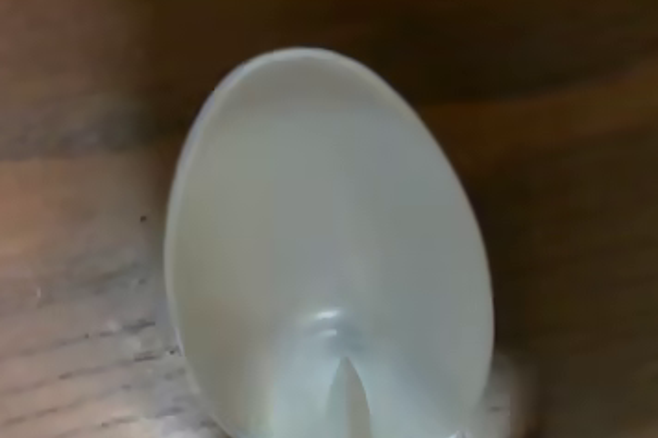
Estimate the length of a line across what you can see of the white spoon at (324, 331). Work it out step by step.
Real span ≈ 4.3 cm
Endpoints: (201, 391), (486, 255)
Apparent span = sqrt((486 - 201)^2 + (391 - 255)^2) = 316 px
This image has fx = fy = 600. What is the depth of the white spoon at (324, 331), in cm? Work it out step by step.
Depth = focal length * real span / apparent span = 600 * 4.3 / 316 = 8.2 cm
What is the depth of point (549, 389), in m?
0.089
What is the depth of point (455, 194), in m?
0.072
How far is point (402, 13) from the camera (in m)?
0.066
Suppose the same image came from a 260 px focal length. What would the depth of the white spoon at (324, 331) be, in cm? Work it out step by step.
Depth = focal length * real span / apparent span = 260 * 4.3 / 316 = 3.5 cm
